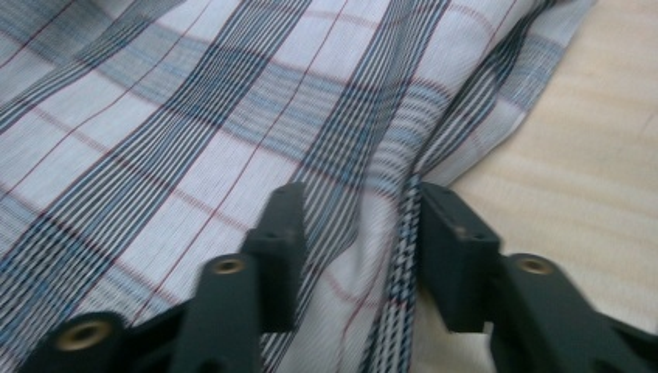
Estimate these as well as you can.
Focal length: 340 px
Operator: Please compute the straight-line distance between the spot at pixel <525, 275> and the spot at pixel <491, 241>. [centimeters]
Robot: 0.8 centimeters
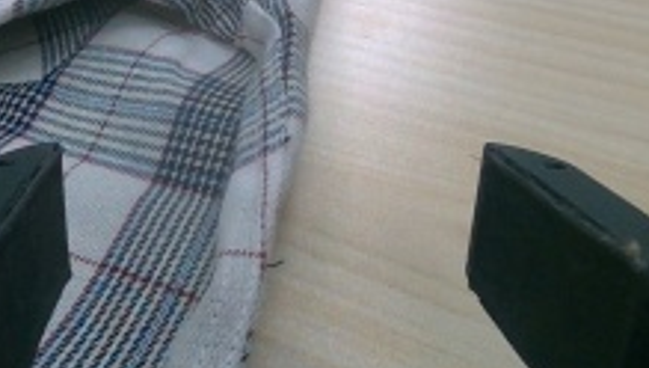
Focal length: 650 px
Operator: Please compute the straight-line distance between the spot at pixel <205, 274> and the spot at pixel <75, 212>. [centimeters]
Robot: 3.5 centimeters
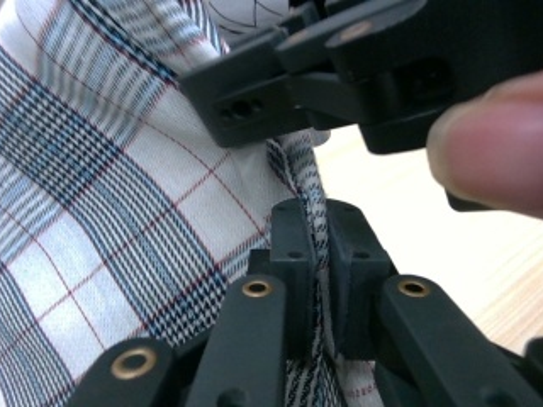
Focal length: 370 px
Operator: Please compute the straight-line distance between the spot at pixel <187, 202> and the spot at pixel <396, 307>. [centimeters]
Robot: 8.2 centimeters
